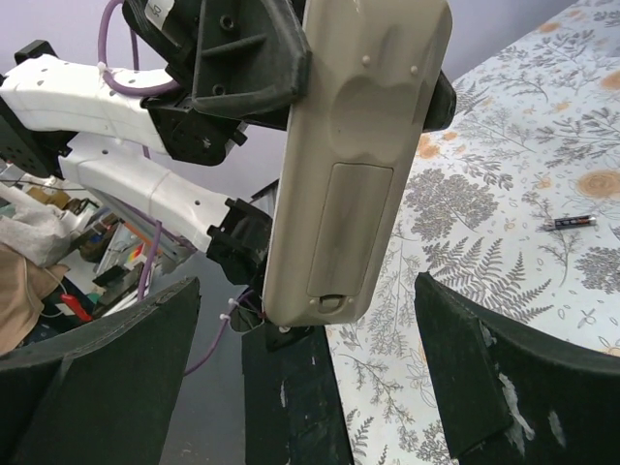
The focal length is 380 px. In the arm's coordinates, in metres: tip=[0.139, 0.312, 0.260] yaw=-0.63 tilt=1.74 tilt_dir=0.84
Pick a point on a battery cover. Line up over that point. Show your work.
Battery cover: at (349, 228)
Going straight down, the gripper lands at: (306, 285)
Offset right in the image: about 0.026 m
Offset up in the image: about 0.005 m
Image right, in the arm's axes = (cos(yaw), sin(yaw)) = (cos(-0.63), sin(-0.63)) = (0.808, -0.589)
Image up, in the arm's axes = (-sin(yaw), cos(yaw)) = (0.589, 0.808)
Move = offset right * image right + offset up * image up = 0.026 * (0.808, -0.589) + 0.005 * (0.589, 0.808) = (0.024, -0.011) m
New position = tip + move = (0.139, 0.312) + (0.024, -0.011) = (0.163, 0.301) m
Distance to move = sqrt(0.024^2 + (-0.011)^2) = 0.026 m
Lined up to begin with (within 0.02 m)? 0.026 >= 0.02, so no
